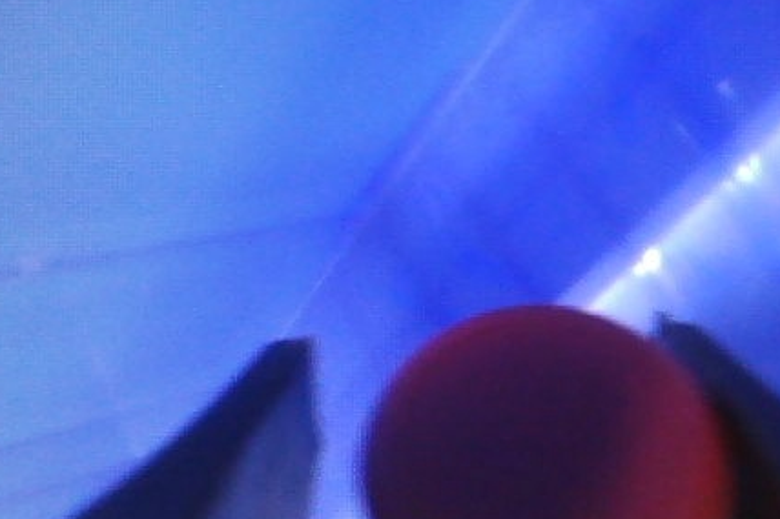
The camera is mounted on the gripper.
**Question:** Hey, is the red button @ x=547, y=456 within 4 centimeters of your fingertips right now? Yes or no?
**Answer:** Yes

